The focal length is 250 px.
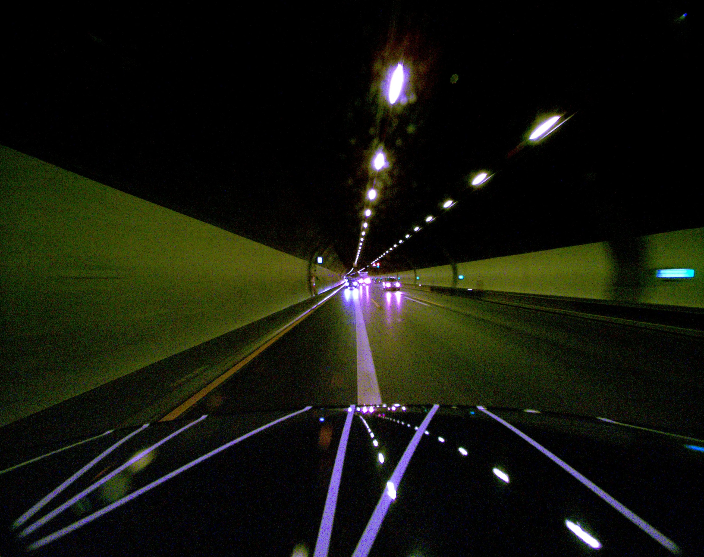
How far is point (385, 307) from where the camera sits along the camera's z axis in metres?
13.4

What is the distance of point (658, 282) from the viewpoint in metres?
10.5

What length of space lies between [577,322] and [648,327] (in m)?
1.62

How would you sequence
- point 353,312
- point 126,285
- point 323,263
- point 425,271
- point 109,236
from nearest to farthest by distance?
1. point 109,236
2. point 126,285
3. point 353,312
4. point 323,263
5. point 425,271

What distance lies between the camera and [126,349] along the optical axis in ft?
13.4

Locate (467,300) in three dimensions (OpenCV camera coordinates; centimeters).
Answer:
(693, 119, 1496)

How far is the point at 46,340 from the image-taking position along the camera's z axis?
3.11 metres

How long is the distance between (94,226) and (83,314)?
131 cm

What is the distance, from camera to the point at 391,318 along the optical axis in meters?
9.76

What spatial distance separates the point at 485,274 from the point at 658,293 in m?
14.1

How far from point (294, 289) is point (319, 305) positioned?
1.91 meters

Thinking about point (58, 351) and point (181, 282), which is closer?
point (58, 351)

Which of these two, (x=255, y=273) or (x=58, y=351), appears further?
(x=255, y=273)

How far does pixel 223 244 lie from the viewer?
23.8 feet

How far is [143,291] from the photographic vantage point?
4.62 meters

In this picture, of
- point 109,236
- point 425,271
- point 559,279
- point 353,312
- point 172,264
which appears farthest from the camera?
point 425,271

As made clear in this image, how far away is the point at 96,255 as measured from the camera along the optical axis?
3803 mm

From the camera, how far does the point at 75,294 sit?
3499 mm

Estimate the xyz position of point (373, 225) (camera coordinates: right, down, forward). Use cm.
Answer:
(243, -677, 3024)

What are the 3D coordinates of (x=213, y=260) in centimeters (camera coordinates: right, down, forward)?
(-390, -58, 689)

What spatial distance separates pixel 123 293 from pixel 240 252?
4.38 m

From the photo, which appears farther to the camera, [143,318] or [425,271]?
[425,271]

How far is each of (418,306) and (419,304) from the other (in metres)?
1.08
